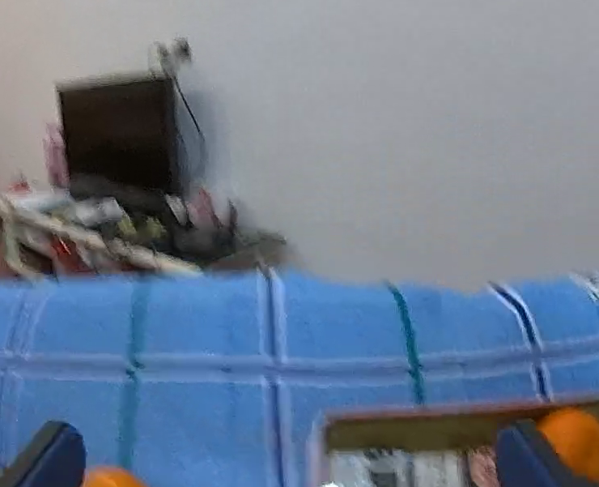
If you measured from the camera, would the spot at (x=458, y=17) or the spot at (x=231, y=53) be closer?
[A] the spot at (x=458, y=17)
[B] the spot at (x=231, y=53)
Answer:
[A]
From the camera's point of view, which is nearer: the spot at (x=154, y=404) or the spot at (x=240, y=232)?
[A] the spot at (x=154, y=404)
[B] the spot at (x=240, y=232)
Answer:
[A]
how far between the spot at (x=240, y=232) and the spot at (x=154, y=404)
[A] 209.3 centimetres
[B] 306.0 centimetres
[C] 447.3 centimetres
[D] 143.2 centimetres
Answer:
[D]
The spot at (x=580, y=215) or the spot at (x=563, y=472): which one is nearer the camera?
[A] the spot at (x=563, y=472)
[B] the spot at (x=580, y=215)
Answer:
[A]
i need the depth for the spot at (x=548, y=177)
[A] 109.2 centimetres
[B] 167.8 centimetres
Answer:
[A]
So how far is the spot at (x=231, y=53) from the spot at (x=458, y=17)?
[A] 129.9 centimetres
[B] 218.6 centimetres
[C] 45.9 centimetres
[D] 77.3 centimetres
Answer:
[D]
